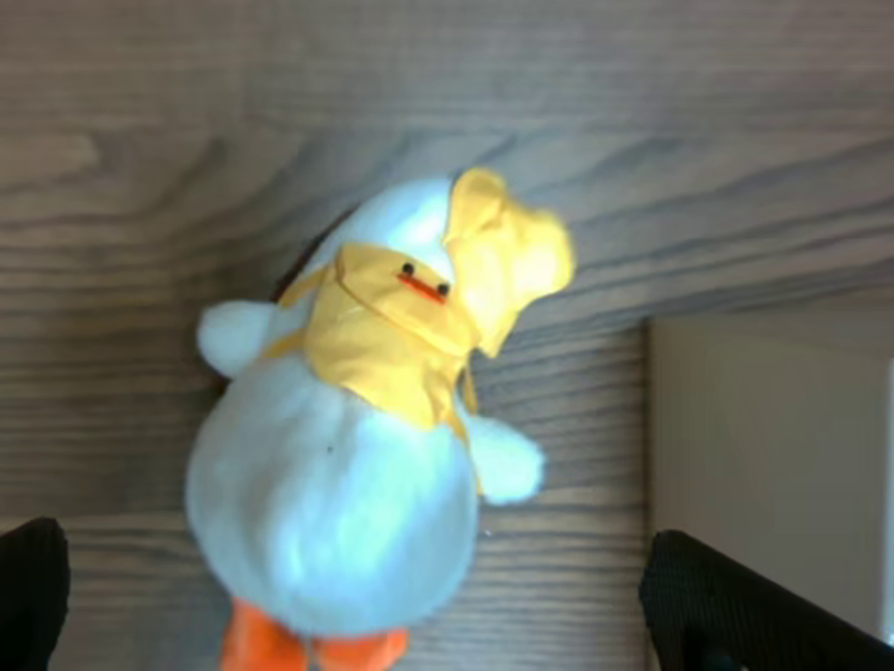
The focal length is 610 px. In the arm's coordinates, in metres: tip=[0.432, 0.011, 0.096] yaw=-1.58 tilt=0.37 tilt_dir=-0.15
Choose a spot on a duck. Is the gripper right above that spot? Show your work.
Duck: pixel (351, 463)
Going straight down, the gripper lands at: (348, 481)
Offset right in the picture ~ 0.000 m
Offset up in the picture ~ 0.003 m
Picture right, in the arm's axes = (cos(yaw), sin(yaw)) = (cos(-1.58), sin(-1.58)) = (-0.009, -1.000)
Picture up, in the arm's axes = (-sin(yaw), cos(yaw)) = (1.000, -0.009)
Move = offset right * picture right + offset up * picture up = 0.000 * (-0.009, -1.000) + 0.003 * (1.000, -0.009) = (0.003, 0.000) m
New position = tip + move = (0.432, 0.011) + (0.003, 0.000) = (0.435, 0.011) m
Length of the move = sqrt(0.003**2 + 0.000**2) = 0.003 m
Lined up (within 0.02 m)? 0.003 < 0.02, so yes
